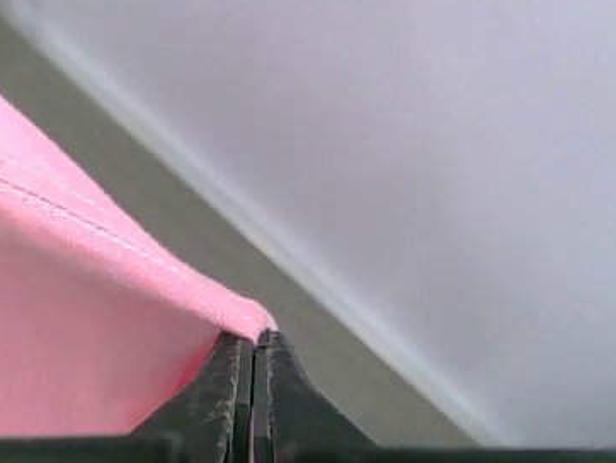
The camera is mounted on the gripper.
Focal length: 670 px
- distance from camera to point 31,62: 0.821 metres
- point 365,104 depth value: 0.709 metres
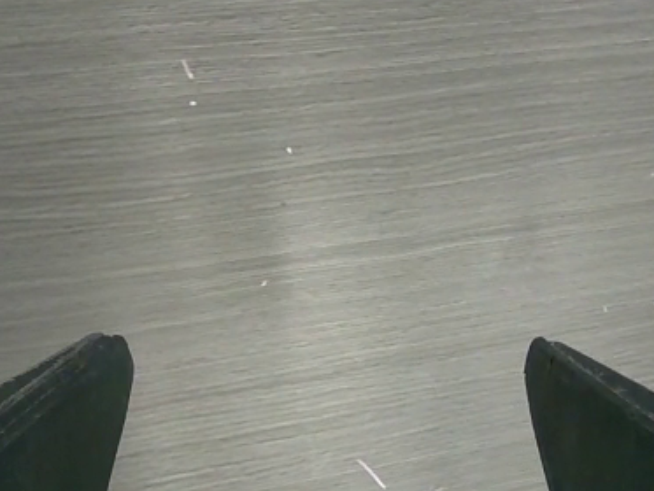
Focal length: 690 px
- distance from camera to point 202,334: 0.370 metres
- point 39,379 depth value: 0.110 metres
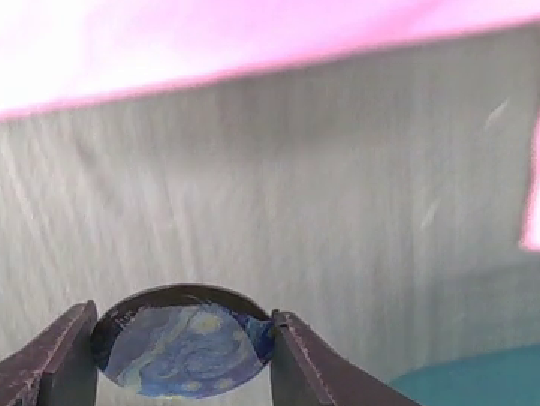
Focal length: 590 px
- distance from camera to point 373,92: 0.248 metres
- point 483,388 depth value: 0.284 metres
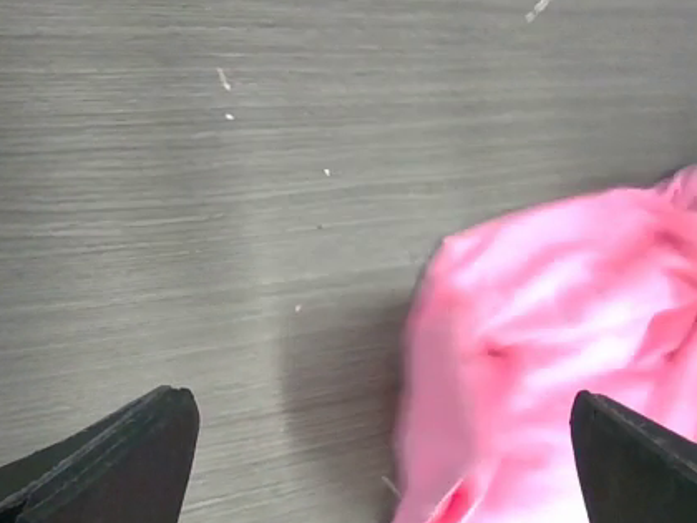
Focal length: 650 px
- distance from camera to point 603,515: 0.119 metres
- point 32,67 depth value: 0.306 metres
